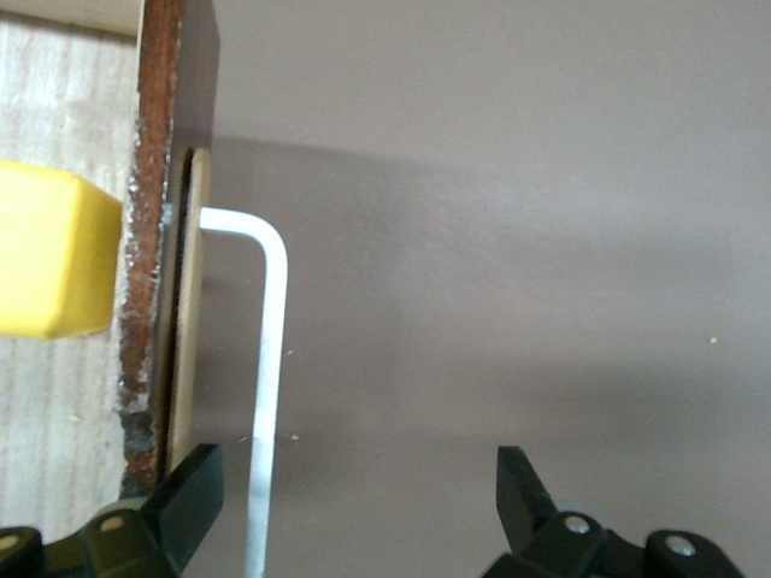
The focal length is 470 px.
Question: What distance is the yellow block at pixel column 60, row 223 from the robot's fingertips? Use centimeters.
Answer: 11.8 centimeters

